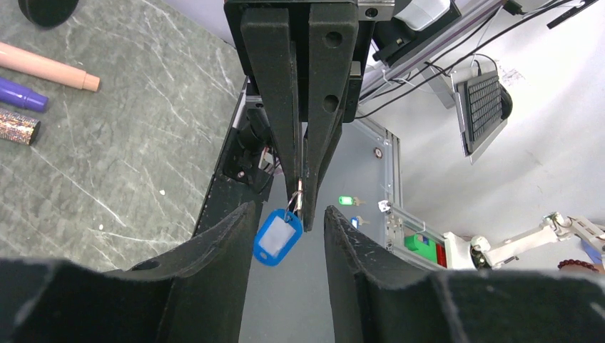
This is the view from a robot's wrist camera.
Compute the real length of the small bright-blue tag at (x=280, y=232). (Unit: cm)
3.4 centimetres
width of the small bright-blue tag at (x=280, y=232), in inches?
0.8 inches
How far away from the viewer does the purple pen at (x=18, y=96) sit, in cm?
43.4 centimetres
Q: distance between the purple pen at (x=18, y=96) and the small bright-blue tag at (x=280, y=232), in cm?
49.1 centimetres
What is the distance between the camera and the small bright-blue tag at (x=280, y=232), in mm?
177 millimetres
